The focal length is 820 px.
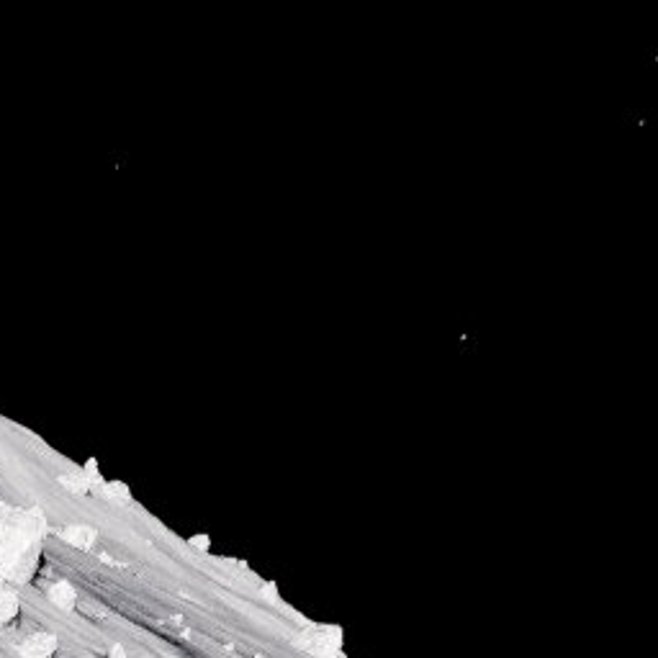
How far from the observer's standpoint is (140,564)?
7742 centimetres

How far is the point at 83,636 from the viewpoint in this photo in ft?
43.4

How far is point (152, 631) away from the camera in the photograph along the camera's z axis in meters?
17.6

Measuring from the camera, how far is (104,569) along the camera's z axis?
965 inches

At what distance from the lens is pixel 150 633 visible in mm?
17079
